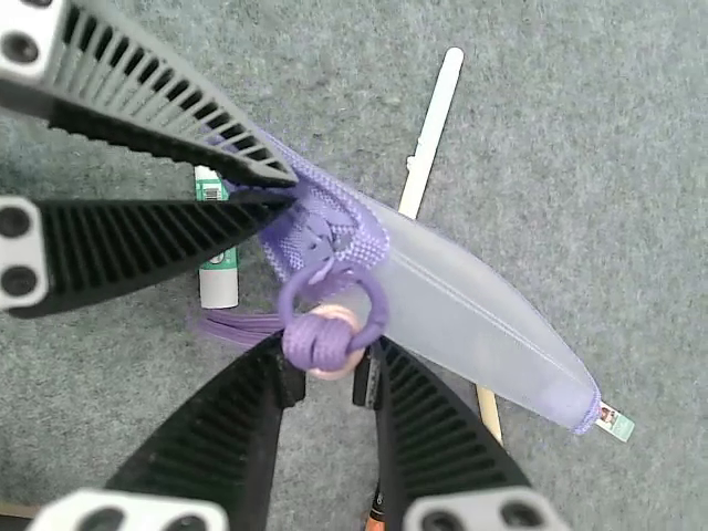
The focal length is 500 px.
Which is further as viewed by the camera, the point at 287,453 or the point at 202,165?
the point at 287,453

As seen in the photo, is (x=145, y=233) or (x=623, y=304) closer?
(x=145, y=233)

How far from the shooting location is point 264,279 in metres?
0.287

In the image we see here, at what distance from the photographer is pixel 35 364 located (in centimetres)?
25.5

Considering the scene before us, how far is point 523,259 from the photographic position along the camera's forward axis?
1.111 ft

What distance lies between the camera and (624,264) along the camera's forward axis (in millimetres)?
364

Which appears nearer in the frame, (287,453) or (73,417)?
(73,417)

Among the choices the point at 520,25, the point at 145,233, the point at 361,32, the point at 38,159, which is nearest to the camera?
the point at 145,233

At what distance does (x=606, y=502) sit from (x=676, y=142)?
274 mm

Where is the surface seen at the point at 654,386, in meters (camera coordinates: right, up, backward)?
(0.220, -0.092, -0.381)

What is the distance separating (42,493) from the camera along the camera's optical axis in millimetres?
260

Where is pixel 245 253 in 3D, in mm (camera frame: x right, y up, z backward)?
(-68, 7, -282)

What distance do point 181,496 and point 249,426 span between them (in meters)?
0.017

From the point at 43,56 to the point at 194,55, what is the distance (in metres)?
0.195

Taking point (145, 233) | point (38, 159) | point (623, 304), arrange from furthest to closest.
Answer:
point (623, 304) → point (38, 159) → point (145, 233)

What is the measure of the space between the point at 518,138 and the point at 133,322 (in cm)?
26.0

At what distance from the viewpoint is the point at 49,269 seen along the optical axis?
0.316 ft

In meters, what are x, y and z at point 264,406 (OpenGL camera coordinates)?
(-0.019, -0.027, -0.097)

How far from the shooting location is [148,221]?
11.3 cm

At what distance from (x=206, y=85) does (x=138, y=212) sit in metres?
0.033

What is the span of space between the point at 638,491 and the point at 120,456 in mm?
367

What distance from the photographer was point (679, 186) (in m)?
0.376

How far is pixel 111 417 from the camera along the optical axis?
0.268m
